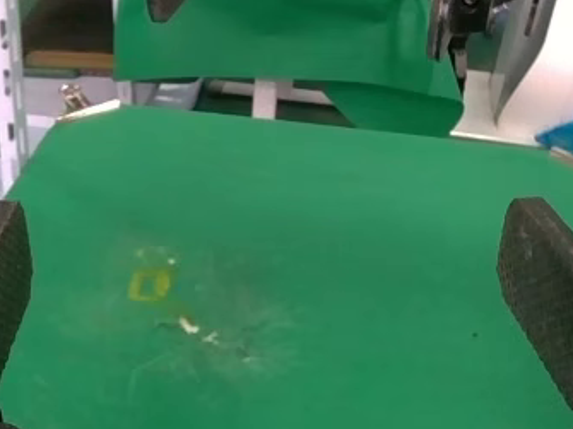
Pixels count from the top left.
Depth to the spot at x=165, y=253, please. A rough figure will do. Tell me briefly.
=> Looks like 609 millimetres.
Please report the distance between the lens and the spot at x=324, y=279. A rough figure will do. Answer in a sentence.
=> I'd say 609 millimetres.
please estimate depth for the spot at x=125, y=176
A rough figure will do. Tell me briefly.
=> Estimated at 685 millimetres.
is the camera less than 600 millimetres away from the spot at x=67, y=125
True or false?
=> false
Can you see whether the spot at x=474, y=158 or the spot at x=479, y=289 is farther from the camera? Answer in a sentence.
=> The spot at x=474, y=158, it's more distant.
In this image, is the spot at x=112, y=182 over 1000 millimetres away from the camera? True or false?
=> false
